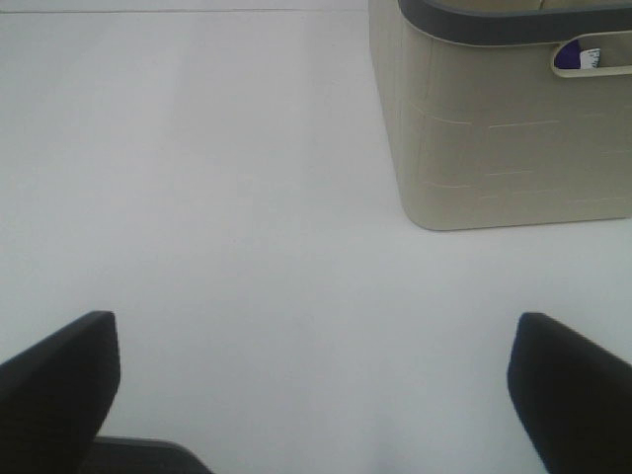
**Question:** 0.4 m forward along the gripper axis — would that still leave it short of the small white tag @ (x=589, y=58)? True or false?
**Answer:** False.

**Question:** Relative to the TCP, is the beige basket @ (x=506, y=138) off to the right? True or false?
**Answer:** True.

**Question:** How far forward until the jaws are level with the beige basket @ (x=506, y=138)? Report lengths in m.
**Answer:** Close to 0.241 m.

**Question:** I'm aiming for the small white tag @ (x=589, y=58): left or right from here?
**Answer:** From what I can see, right.

